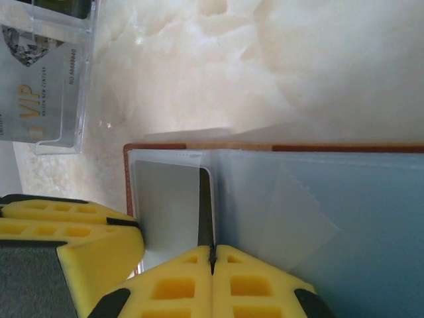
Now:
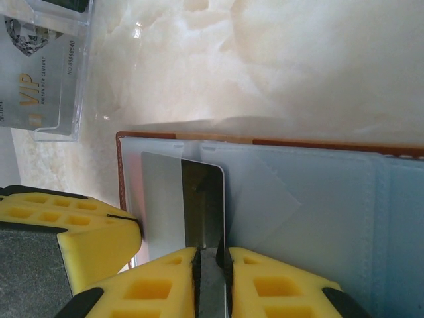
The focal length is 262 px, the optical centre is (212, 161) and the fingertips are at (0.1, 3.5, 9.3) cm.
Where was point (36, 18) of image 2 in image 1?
[35, 27]
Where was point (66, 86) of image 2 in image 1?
[68, 97]
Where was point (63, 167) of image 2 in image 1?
[65, 176]
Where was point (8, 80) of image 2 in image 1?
[8, 92]
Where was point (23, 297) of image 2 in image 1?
out of view
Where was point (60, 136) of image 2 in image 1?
[62, 148]
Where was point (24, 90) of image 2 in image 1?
[24, 102]
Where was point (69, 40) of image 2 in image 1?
[70, 49]
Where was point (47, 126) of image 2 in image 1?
[48, 139]
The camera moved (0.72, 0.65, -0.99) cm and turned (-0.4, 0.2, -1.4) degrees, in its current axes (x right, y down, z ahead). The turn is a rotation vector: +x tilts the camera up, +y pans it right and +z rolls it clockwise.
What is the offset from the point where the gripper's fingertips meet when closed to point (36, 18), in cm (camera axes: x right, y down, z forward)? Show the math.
Same point in image 1: (35, 27)
Lens distortion: small
Without the rotation = (35, 27) rotated by (0.4, -0.2, 1.4) degrees = (36, 20)
Disparity in y = 20 - 18 = 2 px, too small to triangulate
Depth: about 16.2 cm
Right of the camera: about -11.0 cm
Down from the camera: about -9.0 cm
From the fingertips = (right, down, depth) - fingertips = (-11.0, -9.0, 16.2) - (0.1, 3.5, 9.3) = (-11.1, -12.5, 6.9) cm
Between the fingers? no
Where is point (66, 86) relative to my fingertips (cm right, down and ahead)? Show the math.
Same point in image 1: (68, 97)
Lens distortion: small
Without the rotation = (68, 97) rotated by (0.4, -0.2, 1.4) degrees = (68, 91)
Disparity in y = 91 - 86 = 5 px, too small to triangulate
Depth: about 19.5 cm
Right of the camera: about -11.0 cm
Down from the camera: about -5.7 cm
From the fingertips = (right, down, depth) - fingertips = (-11.0, -5.7, 19.5) - (0.1, 3.5, 9.3) = (-11.1, -9.2, 10.2) cm
Between the fingers? no
